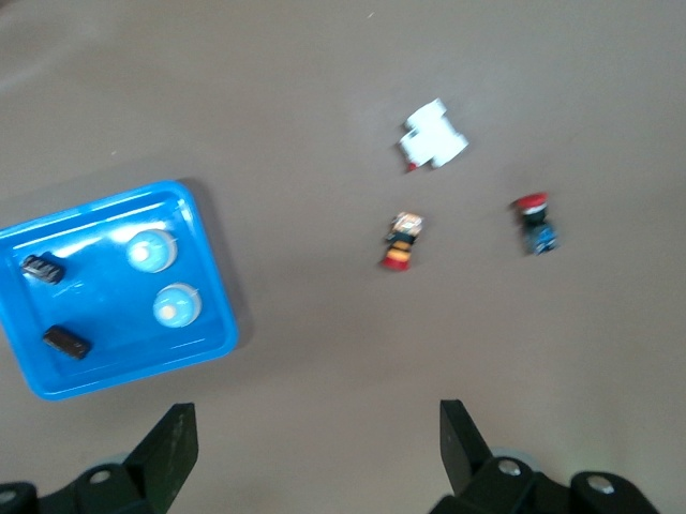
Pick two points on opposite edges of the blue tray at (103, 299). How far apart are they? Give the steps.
Physical span ≈ 25.9 cm
Edges: (83, 205), (135, 378)
Apparent span = sqrt((135 - 83)^2 + (378 - 205)^2) = 181 px
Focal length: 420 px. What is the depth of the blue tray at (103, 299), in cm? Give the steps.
Distance from the camera = focal length * physical span / apparent span = 420 * 25.9 / 181 = 60.1 cm
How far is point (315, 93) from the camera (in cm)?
56.8
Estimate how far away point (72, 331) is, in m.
0.633
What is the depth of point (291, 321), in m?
0.625
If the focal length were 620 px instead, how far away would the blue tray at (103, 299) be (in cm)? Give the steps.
Distance from the camera = focal length * physical span / apparent span = 620 * 25.9 / 181 = 88.7 cm
